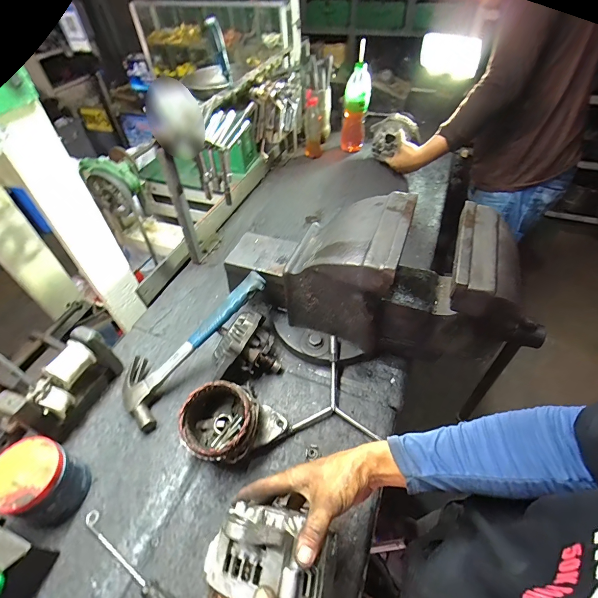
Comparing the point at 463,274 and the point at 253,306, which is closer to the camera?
the point at 463,274

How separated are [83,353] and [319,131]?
1.123 m

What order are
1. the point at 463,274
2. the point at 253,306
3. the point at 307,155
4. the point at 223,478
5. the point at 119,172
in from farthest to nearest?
the point at 307,155, the point at 119,172, the point at 253,306, the point at 223,478, the point at 463,274

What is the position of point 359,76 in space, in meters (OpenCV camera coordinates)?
(0.210, -0.773, 1.182)

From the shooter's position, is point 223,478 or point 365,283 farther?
point 223,478

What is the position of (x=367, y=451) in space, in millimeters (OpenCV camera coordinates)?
(81, 179, 400)

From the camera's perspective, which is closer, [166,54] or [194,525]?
[194,525]

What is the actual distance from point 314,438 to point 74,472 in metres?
0.372

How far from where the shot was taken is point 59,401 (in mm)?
550

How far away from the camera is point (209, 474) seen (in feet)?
1.839

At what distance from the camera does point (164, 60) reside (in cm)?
150.1

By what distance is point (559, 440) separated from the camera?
1.115ft

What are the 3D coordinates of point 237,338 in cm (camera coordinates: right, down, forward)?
(-10.8, 7.0, 60.3)

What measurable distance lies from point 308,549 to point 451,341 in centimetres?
41.2

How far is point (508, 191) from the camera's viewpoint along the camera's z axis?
113.1cm

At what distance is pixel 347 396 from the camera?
0.638 meters

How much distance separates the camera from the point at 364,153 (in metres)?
1.279

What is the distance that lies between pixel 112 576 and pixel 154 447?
17.4 centimetres

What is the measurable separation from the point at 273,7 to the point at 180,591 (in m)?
1.608

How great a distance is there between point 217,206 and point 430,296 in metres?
0.685

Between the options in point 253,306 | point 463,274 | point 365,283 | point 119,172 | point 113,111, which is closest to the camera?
point 463,274

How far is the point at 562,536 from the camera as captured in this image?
0.278 metres

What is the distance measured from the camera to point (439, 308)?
57.2 cm
